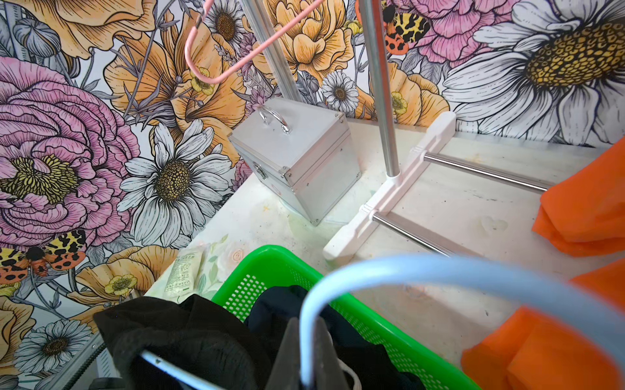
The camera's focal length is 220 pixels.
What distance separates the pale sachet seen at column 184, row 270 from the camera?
about 52.1 cm
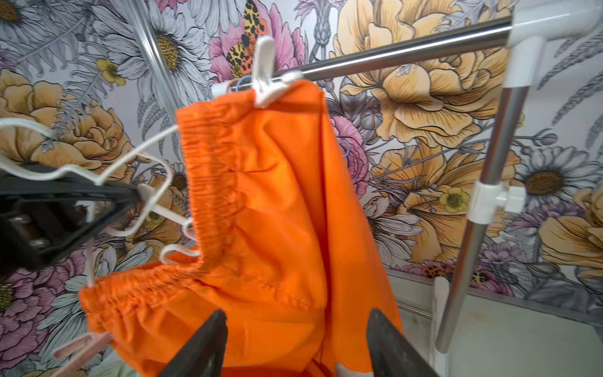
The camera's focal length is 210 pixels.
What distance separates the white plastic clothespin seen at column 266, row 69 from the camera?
about 16.7 cm
